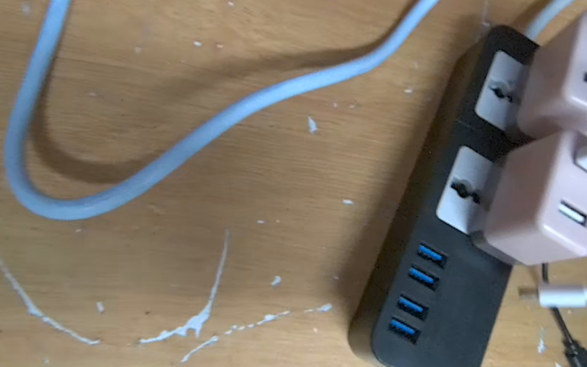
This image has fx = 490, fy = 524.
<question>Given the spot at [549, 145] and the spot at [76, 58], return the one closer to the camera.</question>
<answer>The spot at [549, 145].</answer>
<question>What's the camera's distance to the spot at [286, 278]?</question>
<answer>Roughly 0.218 m.</answer>
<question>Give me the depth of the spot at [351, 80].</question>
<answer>Roughly 0.242 m.</answer>
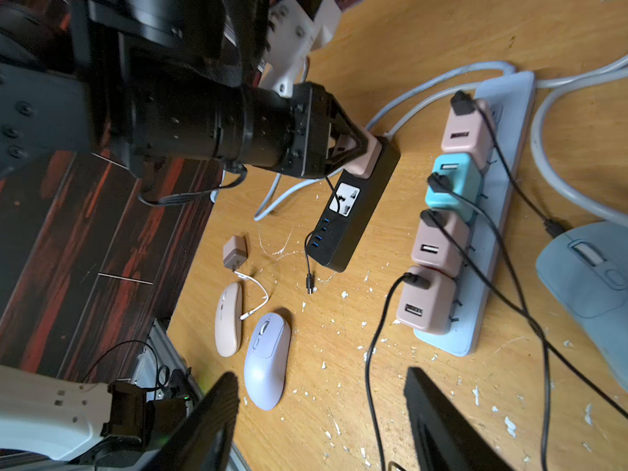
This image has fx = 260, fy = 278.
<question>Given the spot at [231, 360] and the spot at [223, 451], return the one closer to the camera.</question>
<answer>The spot at [223, 451].</answer>
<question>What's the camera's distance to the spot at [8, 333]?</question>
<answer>Roughly 0.511 m.</answer>
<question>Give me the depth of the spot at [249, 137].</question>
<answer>Roughly 0.189 m.</answer>
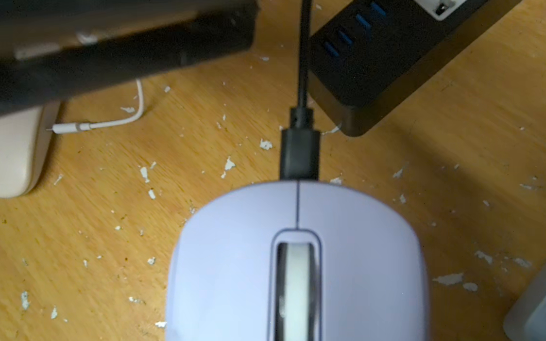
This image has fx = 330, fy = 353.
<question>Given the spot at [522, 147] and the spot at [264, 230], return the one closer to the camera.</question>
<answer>The spot at [264, 230].</answer>
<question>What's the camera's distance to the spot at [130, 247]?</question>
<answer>Roughly 0.204 m.</answer>
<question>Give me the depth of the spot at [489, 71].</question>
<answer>Roughly 0.183 m.</answer>
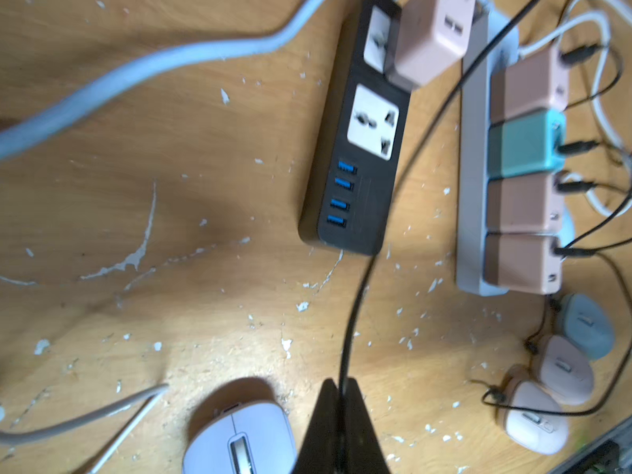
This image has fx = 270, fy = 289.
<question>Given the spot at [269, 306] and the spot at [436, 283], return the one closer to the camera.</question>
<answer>The spot at [269, 306].</answer>
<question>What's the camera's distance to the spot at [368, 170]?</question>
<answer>Roughly 0.167 m.</answer>
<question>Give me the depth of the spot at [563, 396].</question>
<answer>Roughly 0.283 m.</answer>
